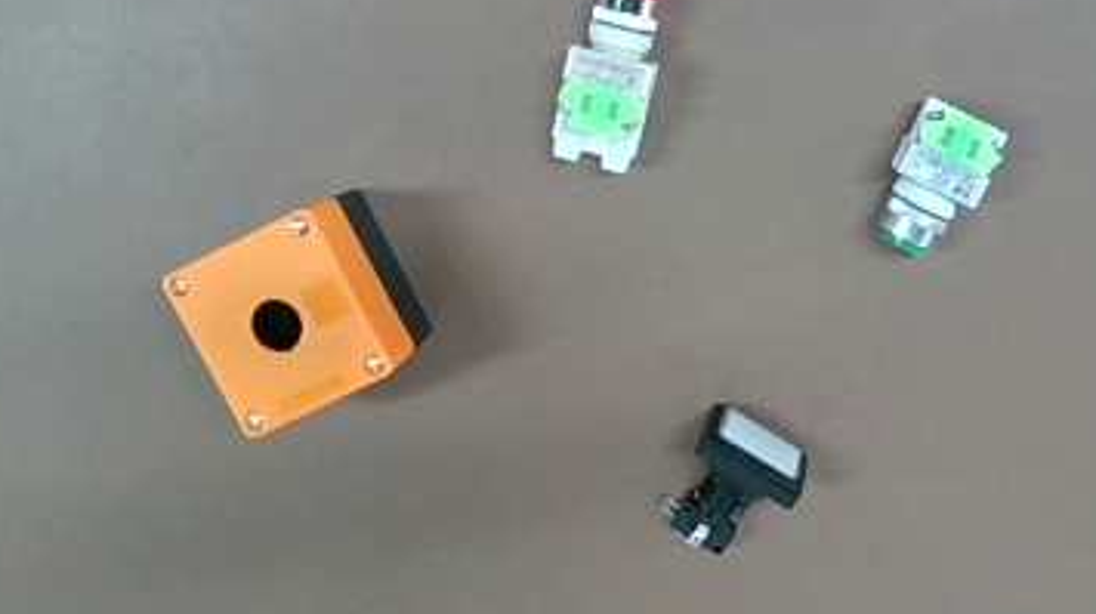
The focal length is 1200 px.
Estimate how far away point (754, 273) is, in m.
0.54
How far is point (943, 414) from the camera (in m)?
0.55
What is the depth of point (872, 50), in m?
0.52
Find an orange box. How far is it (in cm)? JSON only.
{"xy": [301, 313], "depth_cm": 48.7}
